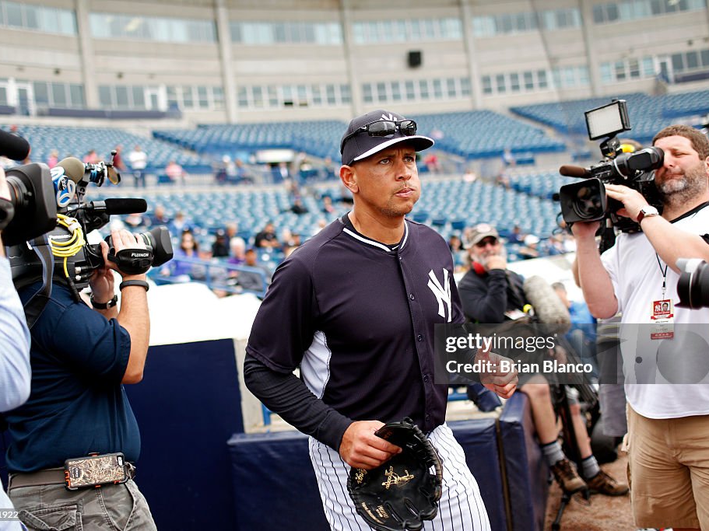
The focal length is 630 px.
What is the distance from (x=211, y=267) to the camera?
9960 mm

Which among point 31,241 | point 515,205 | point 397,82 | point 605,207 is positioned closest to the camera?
point 31,241

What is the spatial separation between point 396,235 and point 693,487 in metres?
1.64

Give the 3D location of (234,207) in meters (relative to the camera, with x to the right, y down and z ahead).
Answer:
(-3.75, -1.80, 19.79)

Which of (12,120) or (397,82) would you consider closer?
(12,120)

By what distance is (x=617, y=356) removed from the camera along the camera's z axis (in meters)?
3.08

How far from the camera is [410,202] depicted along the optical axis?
2.29 metres

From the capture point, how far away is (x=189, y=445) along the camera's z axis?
143 inches

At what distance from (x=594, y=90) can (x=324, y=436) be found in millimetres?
2727

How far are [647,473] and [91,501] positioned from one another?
2.28 metres

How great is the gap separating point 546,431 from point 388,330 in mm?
2552

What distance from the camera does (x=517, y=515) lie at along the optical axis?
347cm

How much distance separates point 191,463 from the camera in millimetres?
3648

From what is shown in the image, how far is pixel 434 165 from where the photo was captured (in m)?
27.0

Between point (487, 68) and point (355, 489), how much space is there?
1439 inches

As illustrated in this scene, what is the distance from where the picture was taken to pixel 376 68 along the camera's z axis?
3497cm

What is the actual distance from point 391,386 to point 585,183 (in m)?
1.23

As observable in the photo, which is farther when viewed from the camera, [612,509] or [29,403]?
[612,509]

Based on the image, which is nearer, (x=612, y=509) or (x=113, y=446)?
(x=113, y=446)

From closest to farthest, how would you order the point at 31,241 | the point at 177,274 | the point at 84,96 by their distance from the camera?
the point at 31,241 → the point at 177,274 → the point at 84,96

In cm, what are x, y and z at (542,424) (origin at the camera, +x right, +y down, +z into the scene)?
(127, 107, 425)

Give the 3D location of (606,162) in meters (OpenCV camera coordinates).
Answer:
(1.11, -0.45, 2.78)

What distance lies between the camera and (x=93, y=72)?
1137 inches
